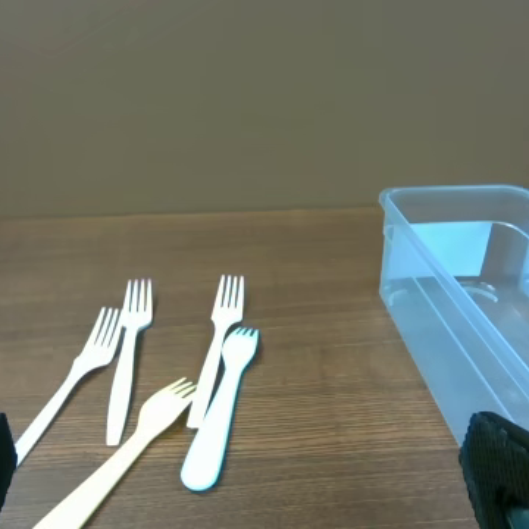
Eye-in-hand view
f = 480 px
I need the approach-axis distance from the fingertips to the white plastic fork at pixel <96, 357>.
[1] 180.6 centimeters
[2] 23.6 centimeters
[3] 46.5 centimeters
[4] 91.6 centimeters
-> 2
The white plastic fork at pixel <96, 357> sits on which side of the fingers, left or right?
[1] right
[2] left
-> 2
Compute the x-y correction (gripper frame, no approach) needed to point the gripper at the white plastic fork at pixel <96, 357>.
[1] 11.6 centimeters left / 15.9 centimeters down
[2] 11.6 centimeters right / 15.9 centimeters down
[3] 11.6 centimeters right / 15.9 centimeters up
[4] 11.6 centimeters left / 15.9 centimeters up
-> 1
